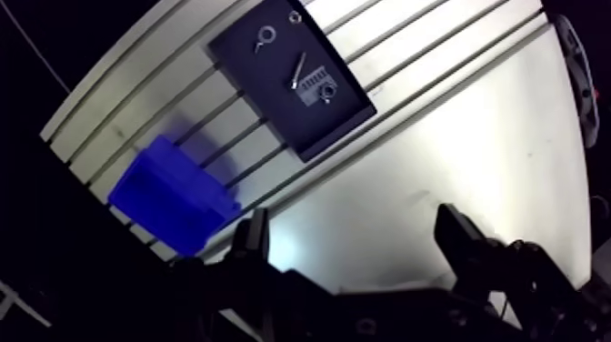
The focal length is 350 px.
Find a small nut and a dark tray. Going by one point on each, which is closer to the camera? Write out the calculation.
Small nut: pixel (295, 17), depth ≈ 42.0 cm
Dark tray: pixel (314, 128), depth ≈ 49.1 cm
Comparison: 42.0 < 49.1
Answer: small nut
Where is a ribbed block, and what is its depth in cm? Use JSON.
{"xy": [319, 89], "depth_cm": 46.5}
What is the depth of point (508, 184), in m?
0.547
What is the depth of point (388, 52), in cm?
45.1
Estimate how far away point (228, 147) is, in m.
0.507
